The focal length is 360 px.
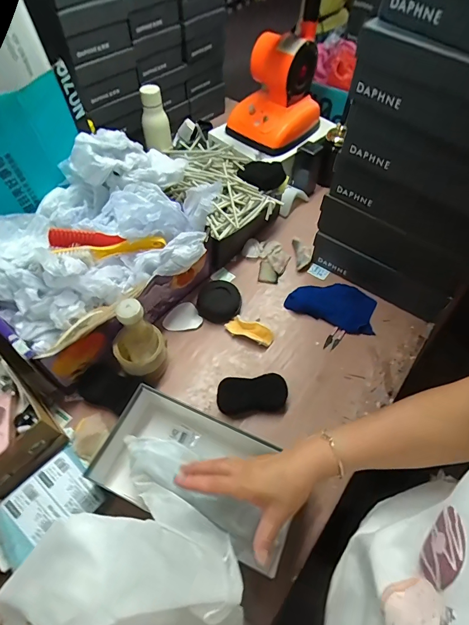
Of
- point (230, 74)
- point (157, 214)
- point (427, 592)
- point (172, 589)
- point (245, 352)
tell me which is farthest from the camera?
point (230, 74)

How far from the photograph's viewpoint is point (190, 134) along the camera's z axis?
99.0 centimetres

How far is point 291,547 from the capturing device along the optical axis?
56.5 centimetres

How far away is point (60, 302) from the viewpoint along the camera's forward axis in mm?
589

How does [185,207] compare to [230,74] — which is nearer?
[185,207]

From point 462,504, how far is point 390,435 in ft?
0.44

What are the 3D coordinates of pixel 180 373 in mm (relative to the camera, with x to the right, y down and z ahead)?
(-103, 116, 692)

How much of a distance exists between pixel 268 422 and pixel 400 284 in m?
0.41

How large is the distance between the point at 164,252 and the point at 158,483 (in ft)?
1.21

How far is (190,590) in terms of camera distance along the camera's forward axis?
0.31m

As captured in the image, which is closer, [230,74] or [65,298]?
[65,298]

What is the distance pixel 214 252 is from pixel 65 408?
41.7cm

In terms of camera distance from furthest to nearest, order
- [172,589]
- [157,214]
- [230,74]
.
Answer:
[230,74], [157,214], [172,589]

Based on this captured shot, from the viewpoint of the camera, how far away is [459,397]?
37.6cm

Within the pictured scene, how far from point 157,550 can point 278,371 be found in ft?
1.35

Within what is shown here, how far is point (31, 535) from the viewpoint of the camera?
501 mm

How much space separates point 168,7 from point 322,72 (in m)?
0.46

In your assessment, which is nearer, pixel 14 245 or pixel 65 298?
pixel 65 298

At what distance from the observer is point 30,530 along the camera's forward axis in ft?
1.65

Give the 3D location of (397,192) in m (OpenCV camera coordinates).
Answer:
(0.285, -0.210, 0.631)

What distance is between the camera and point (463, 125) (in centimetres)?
46.0

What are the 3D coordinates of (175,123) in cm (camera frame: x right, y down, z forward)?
(-17.8, -56.8, 108.1)

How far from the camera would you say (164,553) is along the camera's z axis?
0.32 meters
